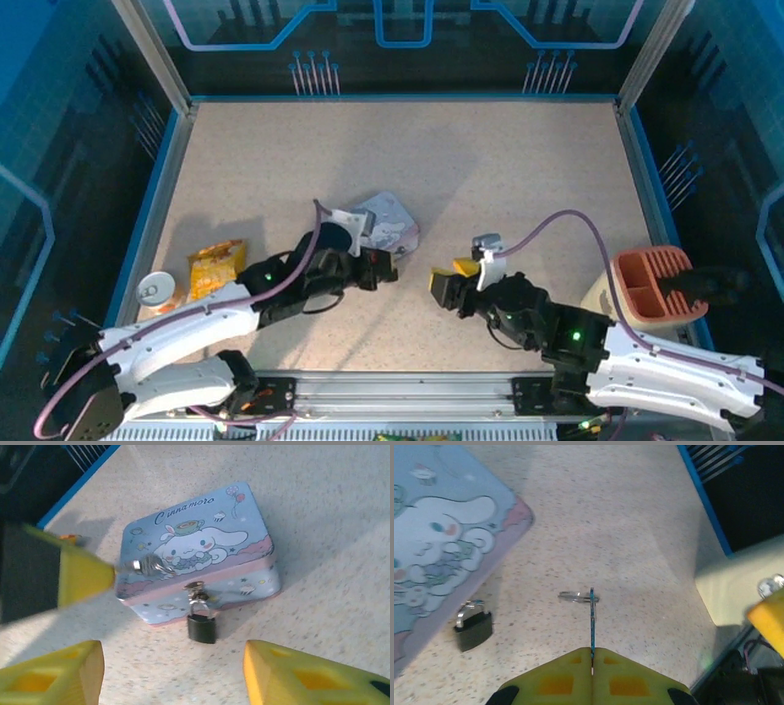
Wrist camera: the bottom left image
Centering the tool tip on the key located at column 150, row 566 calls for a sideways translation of 0.9 in left.
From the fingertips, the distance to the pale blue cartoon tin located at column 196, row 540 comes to 8.5 in.
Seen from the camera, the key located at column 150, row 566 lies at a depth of 12.1 in.
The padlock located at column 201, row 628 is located 8.0 in from the end effector's fingertips.
